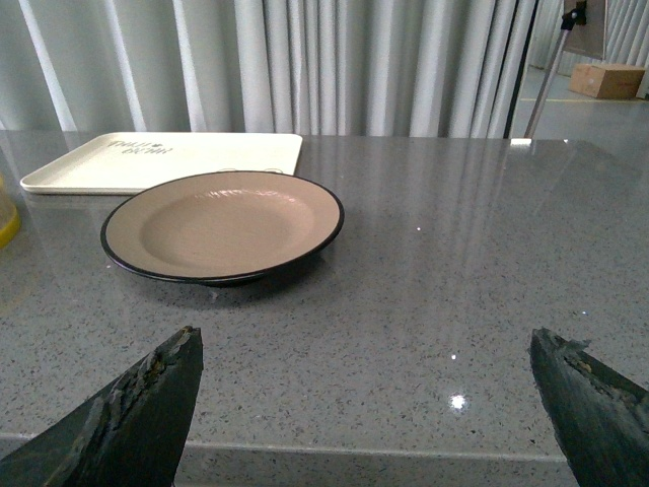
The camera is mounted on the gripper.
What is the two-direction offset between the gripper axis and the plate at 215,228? 4.8in left, 4.8in down
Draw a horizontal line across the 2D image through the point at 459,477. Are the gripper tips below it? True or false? false
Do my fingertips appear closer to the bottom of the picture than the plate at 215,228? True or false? true
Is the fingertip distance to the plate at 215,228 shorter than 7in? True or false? false
